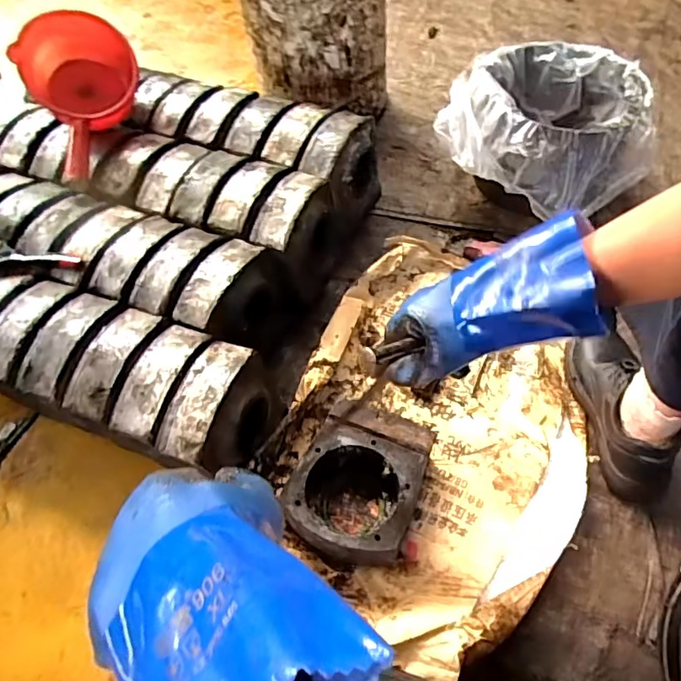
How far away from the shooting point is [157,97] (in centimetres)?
91.6

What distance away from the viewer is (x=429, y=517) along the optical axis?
64.8 centimetres

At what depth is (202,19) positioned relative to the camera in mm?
1308

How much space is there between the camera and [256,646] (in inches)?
6.41

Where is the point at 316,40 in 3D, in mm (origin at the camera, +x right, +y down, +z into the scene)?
(-38, -507, 889)

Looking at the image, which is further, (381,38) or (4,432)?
(381,38)

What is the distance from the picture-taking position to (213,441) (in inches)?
23.18

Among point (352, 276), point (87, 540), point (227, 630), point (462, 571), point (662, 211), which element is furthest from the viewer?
point (352, 276)

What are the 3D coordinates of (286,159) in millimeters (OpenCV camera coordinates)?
(-83, -283, 823)

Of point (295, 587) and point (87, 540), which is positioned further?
point (87, 540)

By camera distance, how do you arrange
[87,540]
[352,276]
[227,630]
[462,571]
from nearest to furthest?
1. [227,630]
2. [462,571]
3. [87,540]
4. [352,276]

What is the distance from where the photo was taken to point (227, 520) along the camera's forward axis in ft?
0.777

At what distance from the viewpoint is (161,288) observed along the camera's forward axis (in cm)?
70.2

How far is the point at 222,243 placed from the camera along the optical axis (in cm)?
74.1

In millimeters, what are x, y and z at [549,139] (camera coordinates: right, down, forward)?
(317, -301, 760)

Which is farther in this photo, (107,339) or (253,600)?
(107,339)

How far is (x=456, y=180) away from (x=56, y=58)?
0.686 meters

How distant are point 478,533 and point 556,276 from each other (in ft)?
1.293

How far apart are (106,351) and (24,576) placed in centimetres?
31.1

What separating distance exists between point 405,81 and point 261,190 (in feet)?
1.780

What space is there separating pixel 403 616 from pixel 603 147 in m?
0.715

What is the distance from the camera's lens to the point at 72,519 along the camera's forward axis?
70.4 cm

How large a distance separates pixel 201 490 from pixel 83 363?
0.456m
